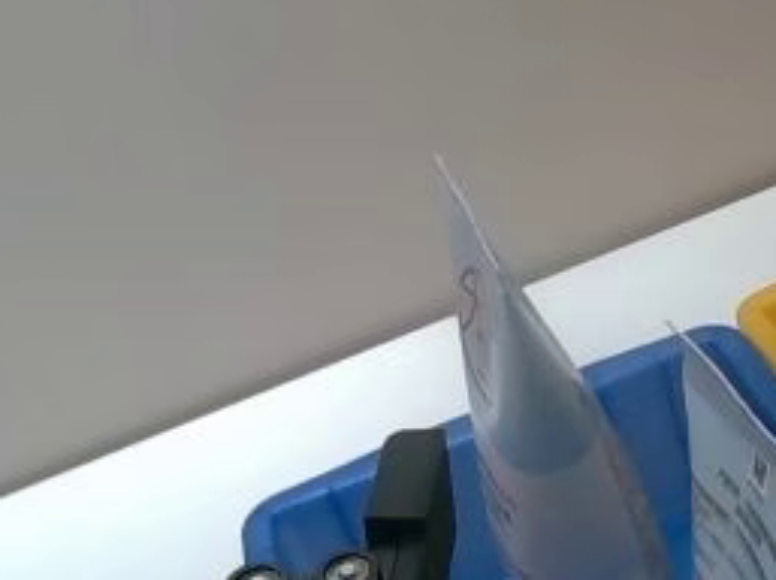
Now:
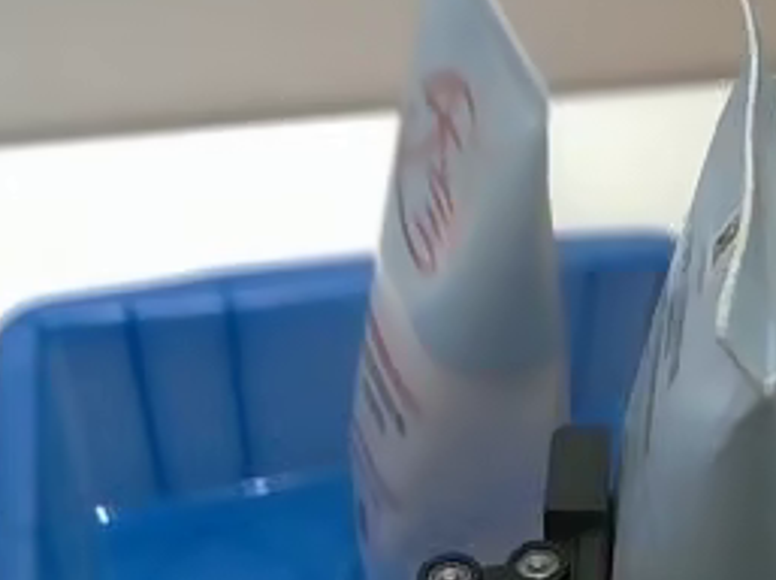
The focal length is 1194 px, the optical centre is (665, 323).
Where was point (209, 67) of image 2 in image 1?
[373, 289]
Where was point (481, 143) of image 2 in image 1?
[487, 309]
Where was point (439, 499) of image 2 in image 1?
[551, 566]
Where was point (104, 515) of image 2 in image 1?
out of view
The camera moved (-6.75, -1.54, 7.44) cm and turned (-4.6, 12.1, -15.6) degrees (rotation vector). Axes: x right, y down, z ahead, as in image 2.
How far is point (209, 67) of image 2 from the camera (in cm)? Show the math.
Match in image 1: (373, 289)
Lens distortion: small
With the camera's turn undone = (373, 289) rotated by (4.6, -12.1, 15.6) degrees = (122, 67)
Shift in x = 122 - 209 = -87 px
Pixels from centre = 122 - 665 = -543 px
Depth = (focal length * move right - pixels from centre * move ahead) / shift = (1194 * (-6.75) - (-543) * 7.44) / (-87) = (-8059.5 - (-4039.92)) / (-87) = -4019.58 / (-87) = 46.2 cm
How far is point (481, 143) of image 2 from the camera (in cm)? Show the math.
Match in image 1: (487, 309)
Lens distortion: small
With the camera's turn undone = (487, 309) rotated by (4.6, -12.1, 15.6) degrees = (243, 124)
Shift in x = 243 - 481 = -238 px
Pixels from centre = 243 - 665 = -422 px
Depth = (focal length * move right - pixels from centre * move ahead) / shift = (1194 * (-6.75) - (-422) * 7.44) / (-238) = (-8059.5 - (-3139.68)) / (-238) = -4919.82 / (-238) = 20.7 cm
